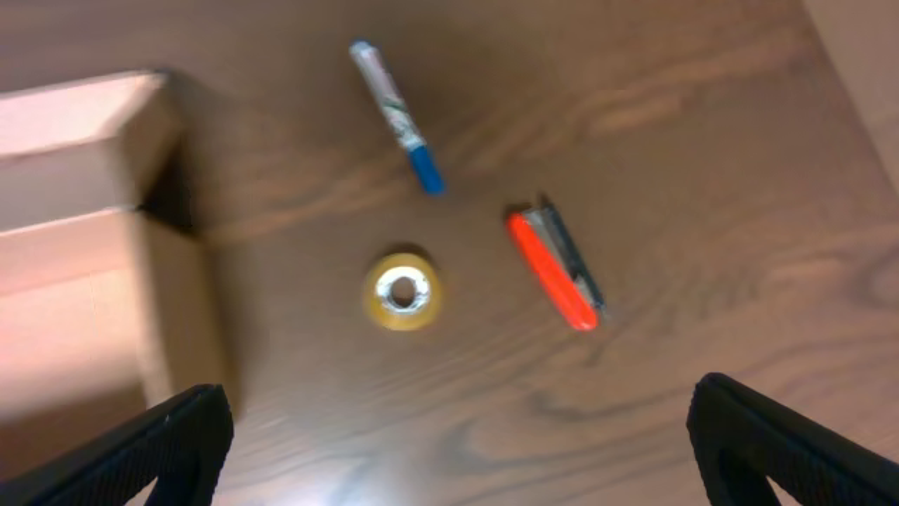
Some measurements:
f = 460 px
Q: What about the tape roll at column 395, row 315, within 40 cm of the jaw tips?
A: yes
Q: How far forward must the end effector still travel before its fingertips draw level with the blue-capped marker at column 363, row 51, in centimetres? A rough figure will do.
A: 32 cm in the pointing direction.
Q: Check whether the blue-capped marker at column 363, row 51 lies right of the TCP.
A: no
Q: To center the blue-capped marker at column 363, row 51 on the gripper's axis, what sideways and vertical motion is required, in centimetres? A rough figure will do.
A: You'd move 7 cm left and 7 cm up.
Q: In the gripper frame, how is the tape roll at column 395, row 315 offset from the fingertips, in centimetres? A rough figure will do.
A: Shift 4 cm left, 11 cm down and 21 cm forward.
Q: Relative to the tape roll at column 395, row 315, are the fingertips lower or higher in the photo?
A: The fingertips are lower in the photo.
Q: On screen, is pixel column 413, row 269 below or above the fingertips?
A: Pixel column 413, row 269 appears above the fingertips in the image.
